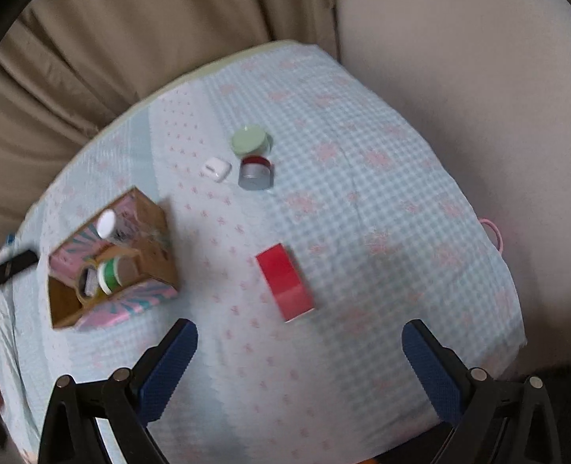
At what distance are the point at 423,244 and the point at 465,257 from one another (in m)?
0.076

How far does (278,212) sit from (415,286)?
236mm

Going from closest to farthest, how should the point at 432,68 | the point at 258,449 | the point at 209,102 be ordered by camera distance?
1. the point at 258,449
2. the point at 432,68
3. the point at 209,102

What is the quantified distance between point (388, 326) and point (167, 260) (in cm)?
35.1

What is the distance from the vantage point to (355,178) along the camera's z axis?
379mm

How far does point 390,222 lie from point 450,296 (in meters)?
0.145

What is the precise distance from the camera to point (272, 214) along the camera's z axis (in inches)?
15.15

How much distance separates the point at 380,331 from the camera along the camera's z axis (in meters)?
0.287

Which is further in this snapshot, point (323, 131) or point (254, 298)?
point (323, 131)

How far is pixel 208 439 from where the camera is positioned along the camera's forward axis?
0.857 feet

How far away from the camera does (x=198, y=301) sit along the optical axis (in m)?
0.354

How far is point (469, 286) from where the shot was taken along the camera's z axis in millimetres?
280

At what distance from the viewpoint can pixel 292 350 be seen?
0.990 ft

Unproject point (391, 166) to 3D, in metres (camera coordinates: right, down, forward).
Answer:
(0.178, -0.115, 0.378)

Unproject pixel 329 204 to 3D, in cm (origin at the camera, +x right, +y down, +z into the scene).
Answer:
(6.8, -4.3, 37.1)

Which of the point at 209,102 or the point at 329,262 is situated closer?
the point at 329,262

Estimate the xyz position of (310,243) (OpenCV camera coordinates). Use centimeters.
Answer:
(3.6, 1.6, 35.4)

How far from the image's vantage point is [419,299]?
29.2 centimetres

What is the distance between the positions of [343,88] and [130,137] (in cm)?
57.4

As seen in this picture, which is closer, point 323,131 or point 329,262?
point 329,262

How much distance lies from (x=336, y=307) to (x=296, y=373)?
0.106 meters

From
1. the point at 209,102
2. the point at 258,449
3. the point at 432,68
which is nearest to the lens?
the point at 258,449

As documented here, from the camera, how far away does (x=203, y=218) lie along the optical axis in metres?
0.406
